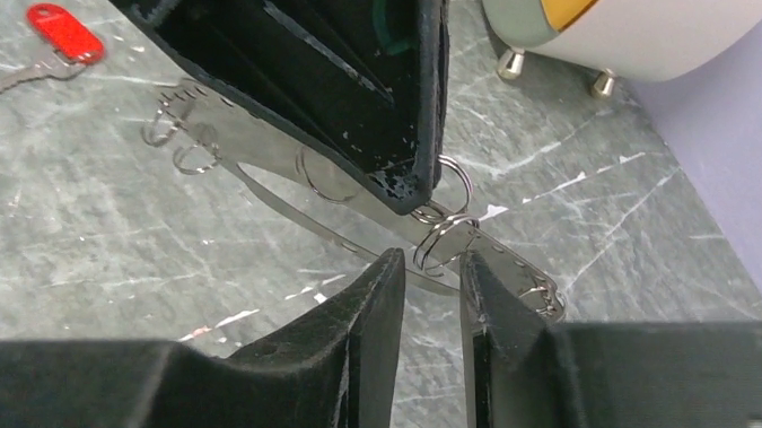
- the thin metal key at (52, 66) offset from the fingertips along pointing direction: 16.7 cm
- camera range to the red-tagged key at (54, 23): 30.1 cm
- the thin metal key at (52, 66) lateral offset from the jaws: Left by 23.6 cm
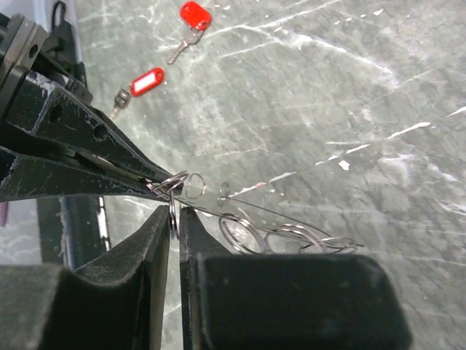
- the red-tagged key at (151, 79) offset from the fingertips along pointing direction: 23.8 cm
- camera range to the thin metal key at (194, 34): 34.7 cm
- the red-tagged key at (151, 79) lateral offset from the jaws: Left by 3.8 cm
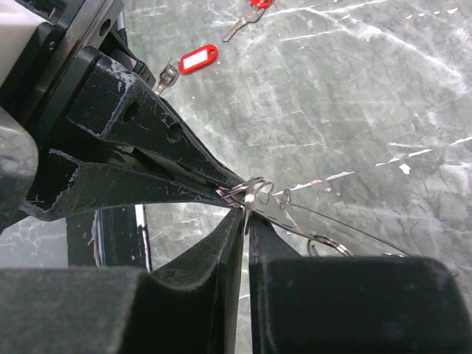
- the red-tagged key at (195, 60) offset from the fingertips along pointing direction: 23.0 cm
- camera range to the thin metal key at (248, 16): 32.3 cm
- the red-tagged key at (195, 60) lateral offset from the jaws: Left by 6.4 cm
